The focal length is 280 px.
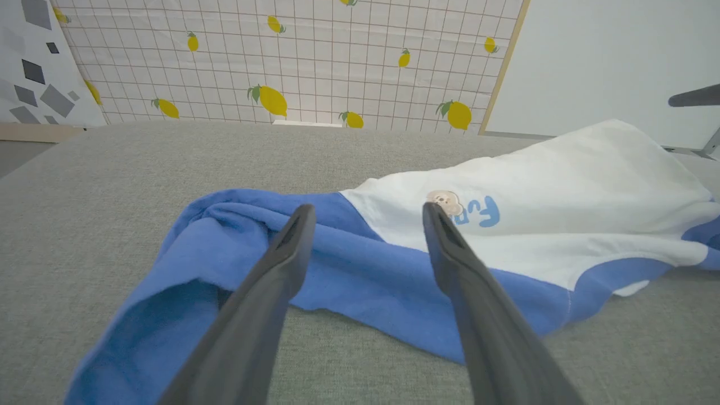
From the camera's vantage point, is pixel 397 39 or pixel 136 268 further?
pixel 397 39

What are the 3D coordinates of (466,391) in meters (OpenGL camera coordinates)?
(0.055, -0.101, -0.136)

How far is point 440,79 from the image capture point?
2.650 ft

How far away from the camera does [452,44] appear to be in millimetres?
750

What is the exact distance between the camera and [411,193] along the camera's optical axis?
20.4 cm

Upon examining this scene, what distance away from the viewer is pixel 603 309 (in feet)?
0.57

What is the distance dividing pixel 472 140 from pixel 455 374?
0.31m

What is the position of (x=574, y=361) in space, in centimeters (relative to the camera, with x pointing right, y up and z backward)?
(12.2, -9.6, -14.9)

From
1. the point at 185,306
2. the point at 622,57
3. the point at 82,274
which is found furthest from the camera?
the point at 622,57

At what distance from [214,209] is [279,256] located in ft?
0.45

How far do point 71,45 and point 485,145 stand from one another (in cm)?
110.5

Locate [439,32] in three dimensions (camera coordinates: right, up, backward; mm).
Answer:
(219, 436, -731)

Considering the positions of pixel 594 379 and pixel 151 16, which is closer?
pixel 594 379

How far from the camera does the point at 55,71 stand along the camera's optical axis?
29.98 inches

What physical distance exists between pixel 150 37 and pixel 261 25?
1.032ft

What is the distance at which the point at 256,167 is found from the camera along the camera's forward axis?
0.28 m

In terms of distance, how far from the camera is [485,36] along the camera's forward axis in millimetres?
740

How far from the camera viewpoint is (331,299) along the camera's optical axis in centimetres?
16.3

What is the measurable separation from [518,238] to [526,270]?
28 mm

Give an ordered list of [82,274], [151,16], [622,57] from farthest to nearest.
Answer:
[622,57] > [151,16] > [82,274]

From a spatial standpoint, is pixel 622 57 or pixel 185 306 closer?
pixel 185 306

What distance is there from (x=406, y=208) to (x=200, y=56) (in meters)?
0.84

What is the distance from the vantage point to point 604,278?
0.555ft
